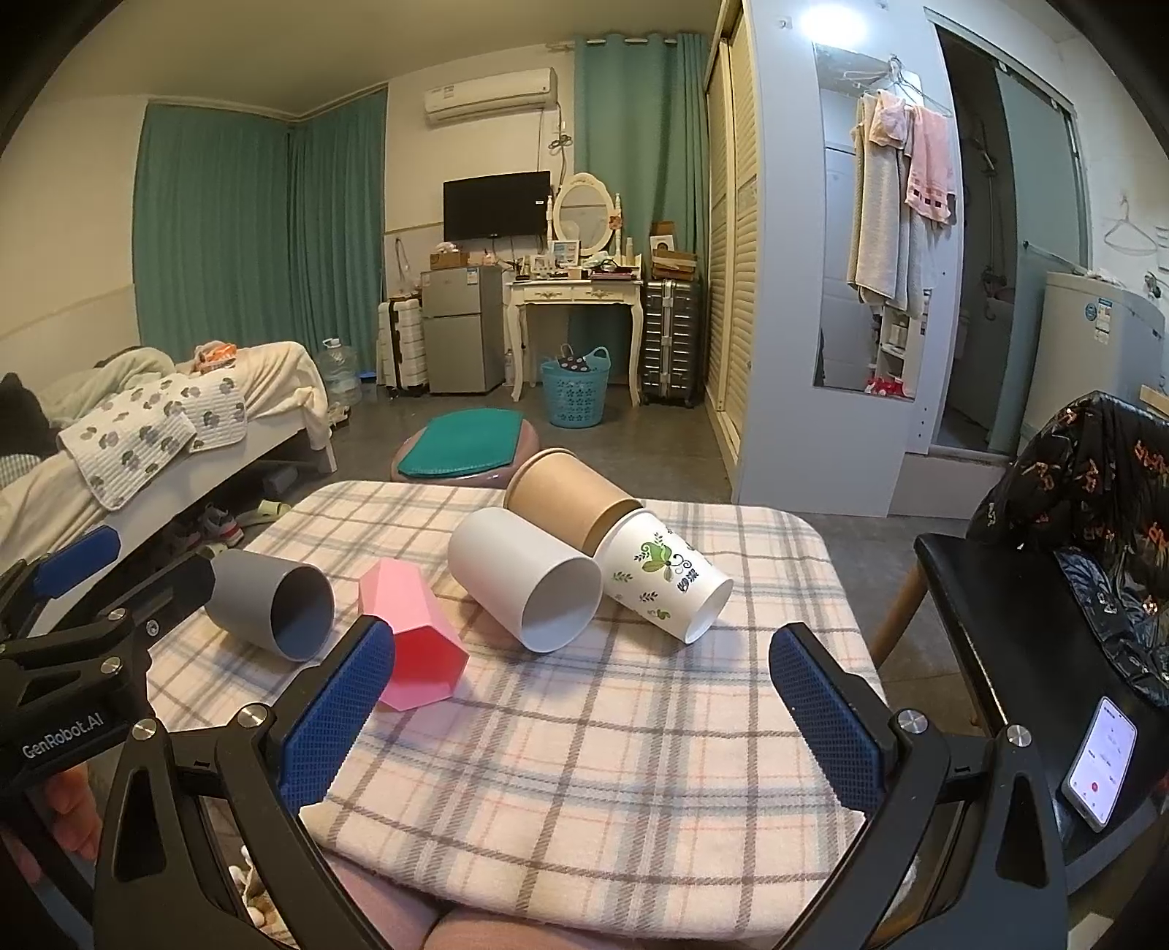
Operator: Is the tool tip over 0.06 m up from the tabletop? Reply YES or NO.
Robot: YES
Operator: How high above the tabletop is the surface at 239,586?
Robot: approx. 0.061 m
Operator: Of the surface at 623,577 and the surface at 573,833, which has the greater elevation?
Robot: the surface at 623,577
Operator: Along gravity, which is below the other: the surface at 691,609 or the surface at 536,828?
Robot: the surface at 536,828
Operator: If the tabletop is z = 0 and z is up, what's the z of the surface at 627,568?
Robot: approx. 0.050 m
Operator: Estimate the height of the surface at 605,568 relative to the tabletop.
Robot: approx. 0.044 m
